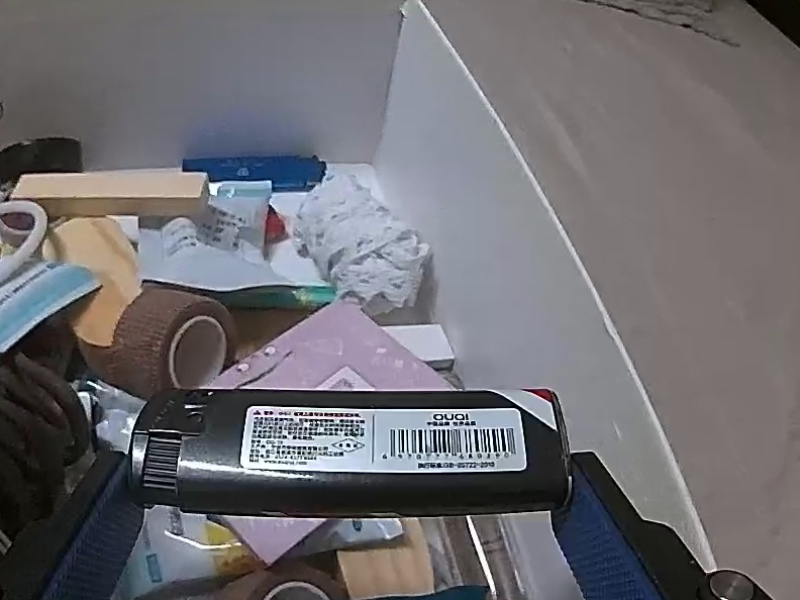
**From the camera's view, does the black lighter at pixel x=356, y=452 sit to the right or to the left of the wooden block at pixel x=110, y=189?
(1) right
(2) left**
(1) right

**right or left: where does the blue lighter at pixel x=252, y=172 have to go to get to the wooden block at pixel x=110, y=189?
(1) left
(2) right**
(1) left

**Which horizontal direction in the frame leads the brown tape roll to the black lighter at pixel x=356, y=452?
(1) right
(2) left**
(1) right

